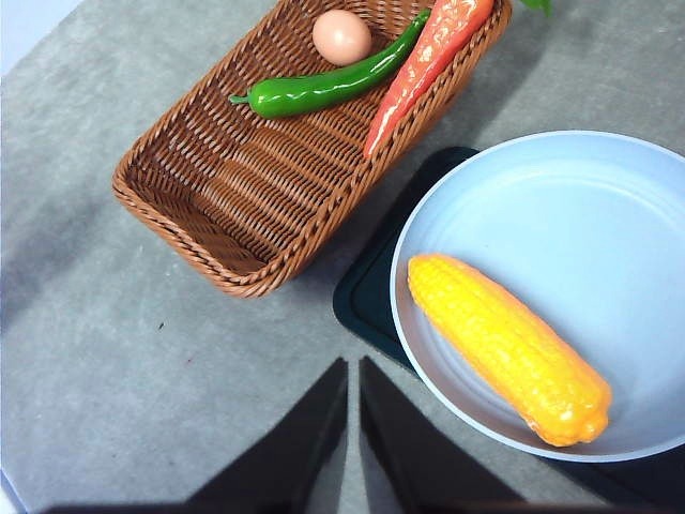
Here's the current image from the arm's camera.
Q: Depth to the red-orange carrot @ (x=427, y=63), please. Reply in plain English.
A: The red-orange carrot @ (x=427, y=63) is at a depth of 33.2cm.
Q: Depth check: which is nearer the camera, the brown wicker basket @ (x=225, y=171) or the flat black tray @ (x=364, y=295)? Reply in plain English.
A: Of the brown wicker basket @ (x=225, y=171) and the flat black tray @ (x=364, y=295), the shallower in depth is the flat black tray.
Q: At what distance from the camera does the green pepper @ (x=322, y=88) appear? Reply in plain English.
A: The depth at the green pepper @ (x=322, y=88) is 39.2cm.
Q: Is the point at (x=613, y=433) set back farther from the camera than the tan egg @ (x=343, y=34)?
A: no
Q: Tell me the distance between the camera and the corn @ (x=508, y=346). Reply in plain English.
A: The corn @ (x=508, y=346) appears at a camera distance of 25.0cm.
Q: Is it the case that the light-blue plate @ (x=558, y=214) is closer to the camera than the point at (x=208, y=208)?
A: yes
